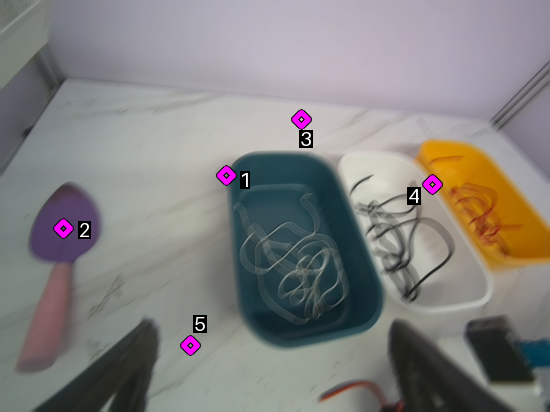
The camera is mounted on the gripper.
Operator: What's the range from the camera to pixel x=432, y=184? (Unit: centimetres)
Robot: 38.1
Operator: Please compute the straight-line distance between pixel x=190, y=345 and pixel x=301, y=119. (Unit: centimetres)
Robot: 45.3
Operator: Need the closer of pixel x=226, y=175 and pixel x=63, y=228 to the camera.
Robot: pixel x=63, y=228
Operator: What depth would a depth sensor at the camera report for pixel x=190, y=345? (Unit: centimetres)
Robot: 25.8
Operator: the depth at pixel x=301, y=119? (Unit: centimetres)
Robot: 52.9
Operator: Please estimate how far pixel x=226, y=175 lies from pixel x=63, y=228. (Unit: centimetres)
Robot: 22.4
